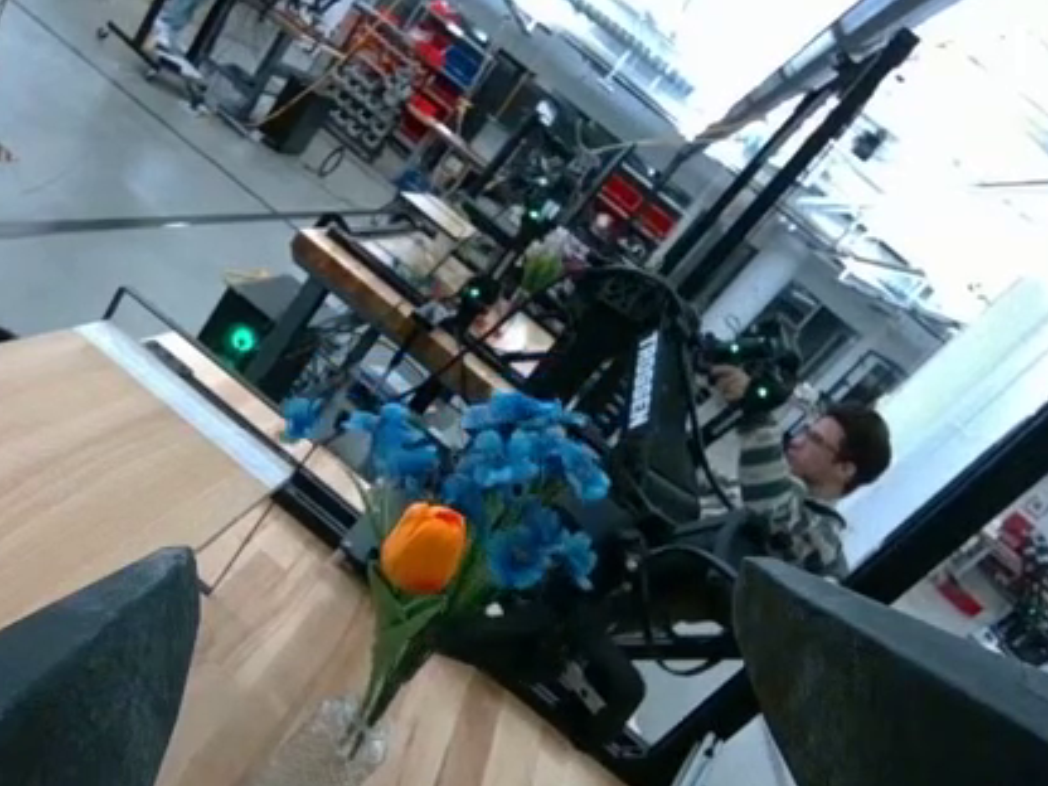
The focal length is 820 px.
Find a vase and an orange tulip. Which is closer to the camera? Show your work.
Vase: pixel (326, 762), depth ~ 50.8 cm
Orange tulip: pixel (427, 545), depth ~ 37.5 cm
Depths: 37.5 < 50.8
Answer: orange tulip
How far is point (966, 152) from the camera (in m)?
4.143
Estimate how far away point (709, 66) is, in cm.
452.1
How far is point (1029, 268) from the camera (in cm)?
402.6
